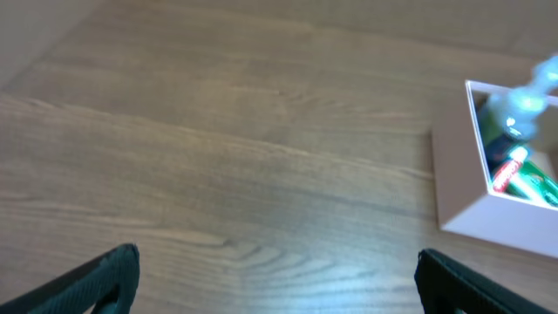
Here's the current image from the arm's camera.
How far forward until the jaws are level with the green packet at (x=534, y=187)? 25.5 cm ahead.
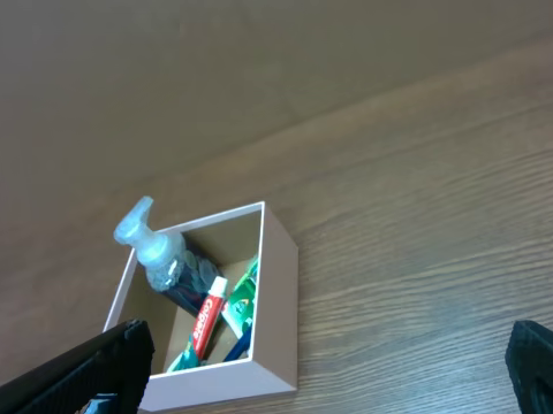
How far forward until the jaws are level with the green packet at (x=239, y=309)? 28.1 cm ahead.
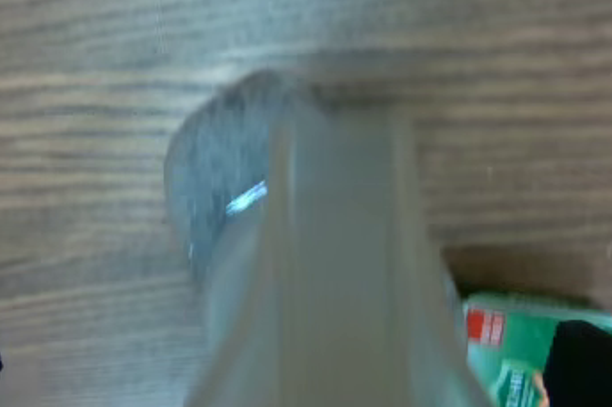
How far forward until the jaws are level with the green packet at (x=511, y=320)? 8.1 cm ahead.
